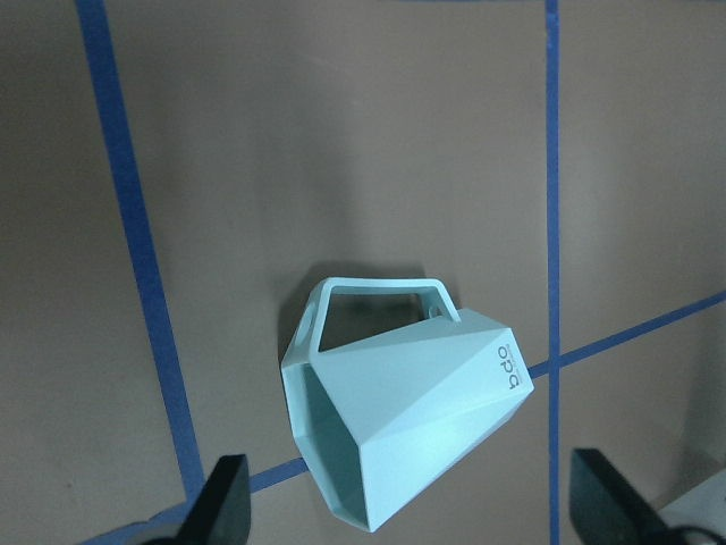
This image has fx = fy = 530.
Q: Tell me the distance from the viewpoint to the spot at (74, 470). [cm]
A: It's 22.9 centimetres away.
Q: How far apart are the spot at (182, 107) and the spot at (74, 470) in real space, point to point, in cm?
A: Somewhere around 16.4 centimetres.
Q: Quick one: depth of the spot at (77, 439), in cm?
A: Estimated at 22.7 centimetres.
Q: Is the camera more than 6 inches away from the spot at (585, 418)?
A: Yes.
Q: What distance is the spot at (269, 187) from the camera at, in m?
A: 0.246 metres, roughly.
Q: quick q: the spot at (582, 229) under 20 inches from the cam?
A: Yes.
